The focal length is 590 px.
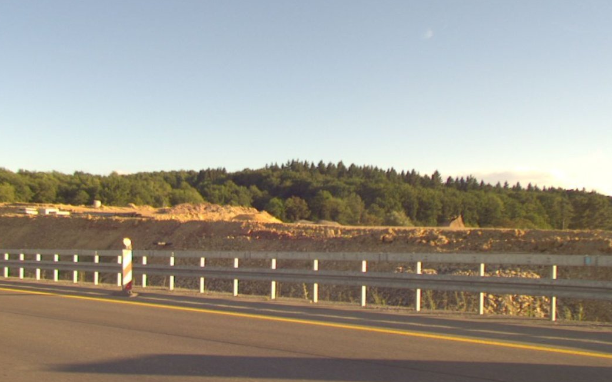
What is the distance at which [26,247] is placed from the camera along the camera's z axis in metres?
35.2

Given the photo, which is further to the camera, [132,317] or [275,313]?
[275,313]

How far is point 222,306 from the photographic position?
12678 mm

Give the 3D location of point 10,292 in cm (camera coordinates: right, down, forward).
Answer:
(-380, 127, 721)

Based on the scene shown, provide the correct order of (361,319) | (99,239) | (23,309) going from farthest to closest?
(99,239), (361,319), (23,309)

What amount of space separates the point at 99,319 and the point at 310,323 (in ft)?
13.2

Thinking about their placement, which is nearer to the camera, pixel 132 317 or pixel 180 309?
pixel 132 317

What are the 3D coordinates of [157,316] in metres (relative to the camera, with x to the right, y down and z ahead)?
(-2.86, 2.34, 10.97)

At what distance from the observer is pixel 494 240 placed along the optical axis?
19.8 m

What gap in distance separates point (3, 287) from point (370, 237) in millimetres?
15802

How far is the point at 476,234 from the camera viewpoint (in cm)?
2063

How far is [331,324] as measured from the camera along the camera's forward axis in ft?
32.4

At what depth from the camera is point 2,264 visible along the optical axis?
731cm

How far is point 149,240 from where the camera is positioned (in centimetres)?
2916

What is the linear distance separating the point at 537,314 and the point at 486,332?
4211 millimetres

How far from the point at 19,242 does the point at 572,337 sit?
35834 millimetres

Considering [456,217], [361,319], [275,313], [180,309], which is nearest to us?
[361,319]

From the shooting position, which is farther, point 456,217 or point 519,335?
point 456,217

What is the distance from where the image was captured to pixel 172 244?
27.4 meters

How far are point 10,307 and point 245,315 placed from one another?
4785mm

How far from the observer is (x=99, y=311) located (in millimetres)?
11824

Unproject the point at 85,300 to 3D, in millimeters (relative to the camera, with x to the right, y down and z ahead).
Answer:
(-5538, 2663, 14168)

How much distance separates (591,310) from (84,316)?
12243 mm
